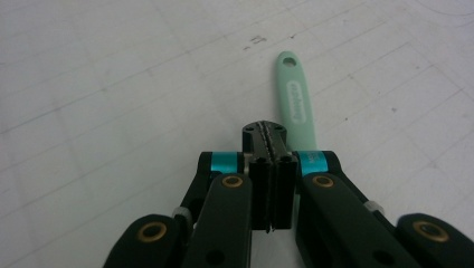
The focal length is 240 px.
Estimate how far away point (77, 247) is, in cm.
9.6
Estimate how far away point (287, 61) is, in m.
0.139
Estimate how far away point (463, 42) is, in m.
0.148
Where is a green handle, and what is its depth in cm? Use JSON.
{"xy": [293, 96], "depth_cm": 12.7}
